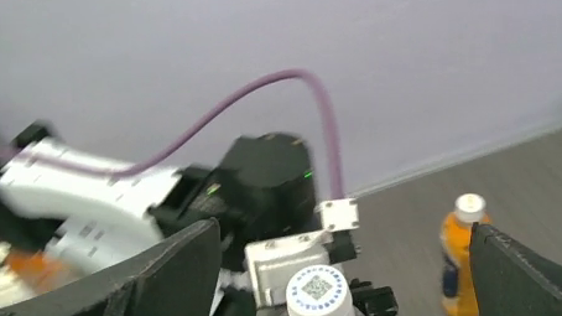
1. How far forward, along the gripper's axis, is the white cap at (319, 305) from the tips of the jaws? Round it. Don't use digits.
one centimetre
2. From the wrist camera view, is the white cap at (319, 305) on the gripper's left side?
yes
